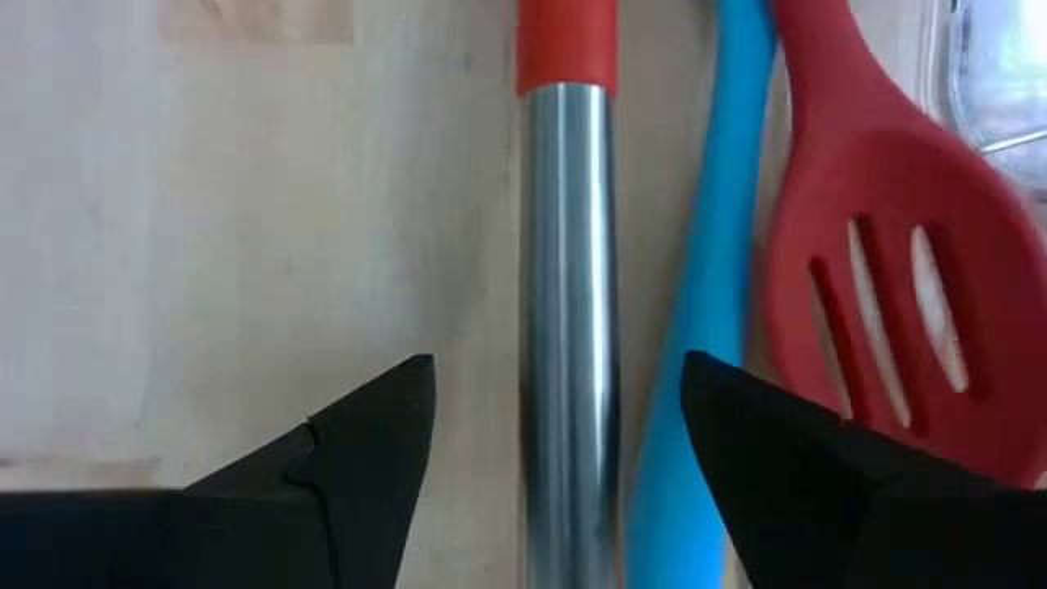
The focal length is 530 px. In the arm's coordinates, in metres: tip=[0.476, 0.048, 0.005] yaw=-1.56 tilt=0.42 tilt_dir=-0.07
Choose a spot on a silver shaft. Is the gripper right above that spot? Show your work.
Silver shaft: at (568, 346)
Spot straight below the gripper: (573, 384)
Error right in the image ≈ -0.003 m
Error up in the image ≈ 0.008 m
Image right, in the arm's axes = (cos(yaw), sin(yaw)) = (cos(-1.56), sin(-1.56)) = (0.011, -1.000)
Image up, in the arm's axes = (-sin(yaw), cos(yaw)) = (1.000, 0.011)
Move = error right × image right + error up × image up = -0.003 × (0.011, -1.000) + 0.008 × (1.000, 0.011) = (0.008, 0.003) m
New position = tip + move = (0.476, 0.048) + (0.008, 0.003) = (0.484, 0.051) m
Length of the move = √(0.008² + 0.003²) = 0.009 m
Lined up (within 0.02 m)? 0.009 < 0.02, so yes
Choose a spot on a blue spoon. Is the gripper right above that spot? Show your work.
Blue spoon: at (674, 532)
Spot straight below the gripper: (573, 384)
Error right in the image ≈ 0.020 m
Error up in the image ≈ -0.029 m
Image right, in the arm's axes = (cos(yaw), sin(yaw)) = (cos(-1.56), sin(-1.56)) = (0.011, -1.000)
Image up, in the arm's axes = (-sin(yaw), cos(yaw)) = (1.000, 0.011)
Move = error right × image right + error up × image up = 0.020 × (0.011, -1.000) + (-0.029) × (1.000, 0.011) = (-0.029, -0.020) m
New position = tip + move = (0.476, 0.048) + (-0.029, -0.020) = (0.447, 0.028) m
Length of the move = √((-0.029)² + (-0.020)²) = 0.035 m
Lined up (within 0.02 m)? 0.035 ≥ 0.02, so no
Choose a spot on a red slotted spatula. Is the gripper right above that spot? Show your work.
Red slotted spatula: at (885, 177)
Spot straight below the gripper: (573, 384)
Error right in the image ≈ 0.059 m
Error up in the image ≈ 0.040 m
Image right, in the arm's axes = (cos(yaw), sin(yaw)) = (cos(-1.56), sin(-1.56)) = (0.011, -1.000)
Image up, in the arm's axes = (-sin(yaw), cos(yaw)) = (1.000, 0.011)
Move = error right × image right + error up × image up = 0.059 × (0.011, -1.000) + 0.040 × (1.000, 0.011) = (0.041, -0.059) m
New position = tip + move = (0.476, 0.048) + (0.041, -0.059) = (0.517, -0.011) m
Length of the move = √(0.041² + (-0.059)²) = 0.072 m
Lined up (within 0.02 m)? 0.072 ≥ 0.02, so no
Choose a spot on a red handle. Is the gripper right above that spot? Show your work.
Red handle: at (568, 26)
Spot straight below the gripper: (573, 384)
Error right in the image ≈ -0.003 m
Error up in the image ≈ 0.067 m
Image right, in the arm's axes = (cos(yaw), sin(yaw)) = (cos(-1.56), sin(-1.56)) = (0.011, -1.000)
Image up, in the arm's axes = (-sin(yaw), cos(yaw)) = (1.000, 0.011)
Move = error right × image right + error up × image up = -0.003 × (0.011, -1.000) + 0.067 × (1.000, 0.011) = (0.067, 0.004) m
New position = tip + move = (0.476, 0.048) + (0.067, 0.004) = (0.543, 0.052) m
Length of the move = √(0.067² + 0.004²) = 0.067 m
Lined up (within 0.02 m)? 0.067 ≥ 0.02, so no
